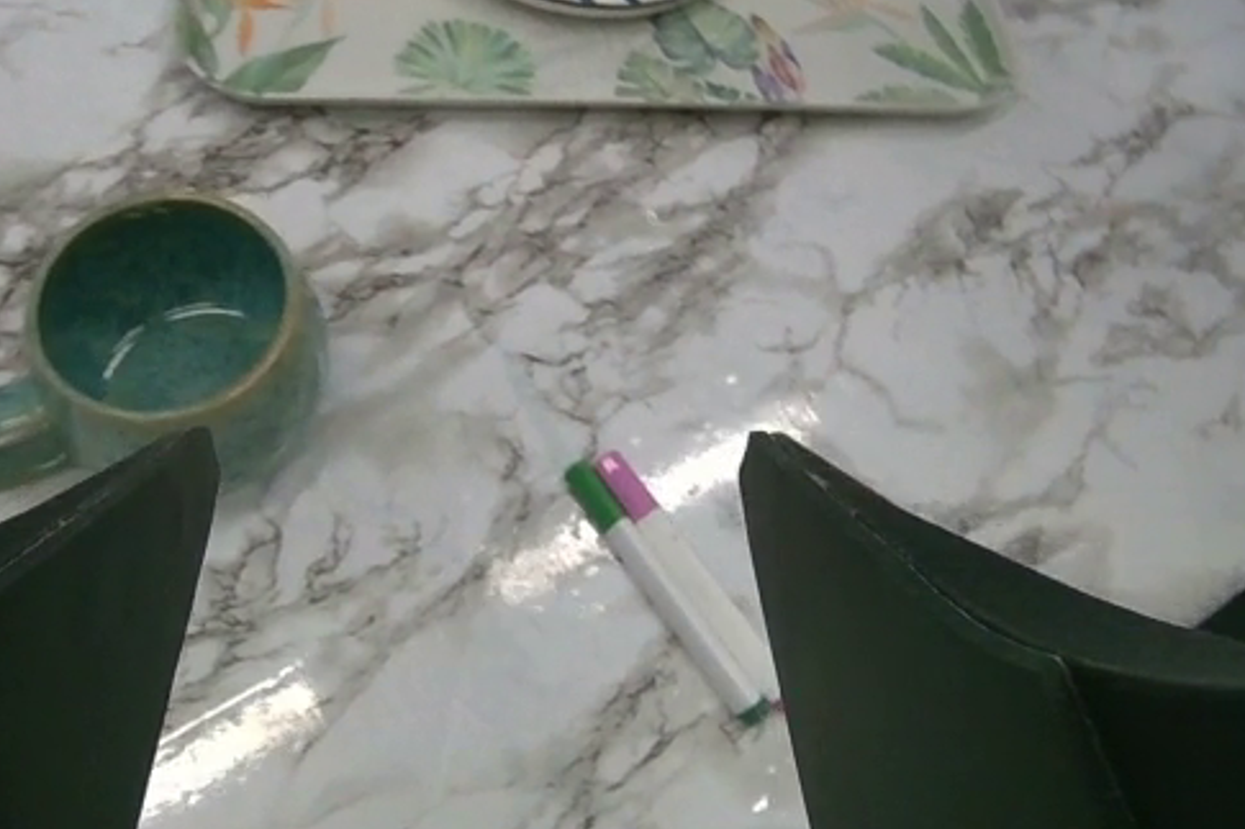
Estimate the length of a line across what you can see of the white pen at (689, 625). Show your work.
Real size ≈ 12.2 cm
Edge pixels: (569, 468), (761, 719)
Apparent size = √((761 - 569)² + (719 - 468)²) = 316 px
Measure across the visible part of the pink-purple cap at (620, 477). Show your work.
Real size ≈ 2.9 cm
Edge pixels: (605, 456), (647, 514)
Apparent size = √((647 - 605)² + (514 - 456)²) = 72 px
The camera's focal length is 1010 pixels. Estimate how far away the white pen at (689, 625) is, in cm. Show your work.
Distance from the camera = focal length · real size / apparent size = 1010 · 12.2 / 316 = 39.0 cm
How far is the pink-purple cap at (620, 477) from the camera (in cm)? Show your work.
Distance from the camera = focal length · real size / apparent size = 1010 · 2.9 / 72 = 40.7 cm
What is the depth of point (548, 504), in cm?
41.9
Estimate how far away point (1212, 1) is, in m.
0.616
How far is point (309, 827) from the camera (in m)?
0.354
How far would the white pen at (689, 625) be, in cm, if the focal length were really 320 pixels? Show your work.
Distance from the camera = focal length · real size / apparent size = 320 · 12.2 / 316 = 12.4 cm
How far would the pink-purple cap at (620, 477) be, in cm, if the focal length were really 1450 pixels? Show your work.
Distance from the camera = focal length · real size / apparent size = 1450 · 2.9 / 72 = 58.4 cm
